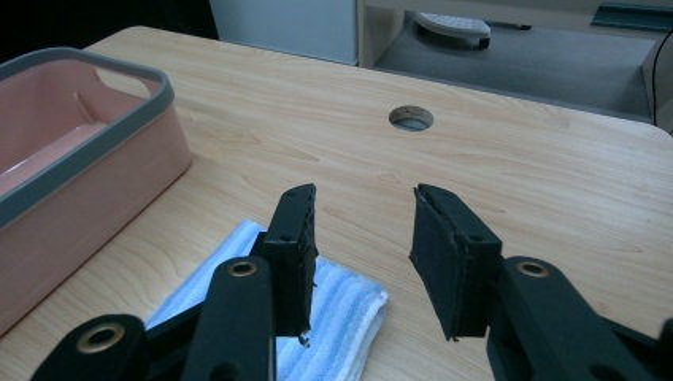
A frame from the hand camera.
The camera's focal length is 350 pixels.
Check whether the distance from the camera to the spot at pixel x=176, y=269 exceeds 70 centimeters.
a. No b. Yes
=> a
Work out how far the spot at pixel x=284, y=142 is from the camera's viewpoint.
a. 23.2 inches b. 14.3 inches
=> b
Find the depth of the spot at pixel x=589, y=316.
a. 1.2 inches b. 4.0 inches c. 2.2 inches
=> c
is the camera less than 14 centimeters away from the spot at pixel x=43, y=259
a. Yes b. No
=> b
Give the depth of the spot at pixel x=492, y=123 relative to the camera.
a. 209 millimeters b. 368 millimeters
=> b
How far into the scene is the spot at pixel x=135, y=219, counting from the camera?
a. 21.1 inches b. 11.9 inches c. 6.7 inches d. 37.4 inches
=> b
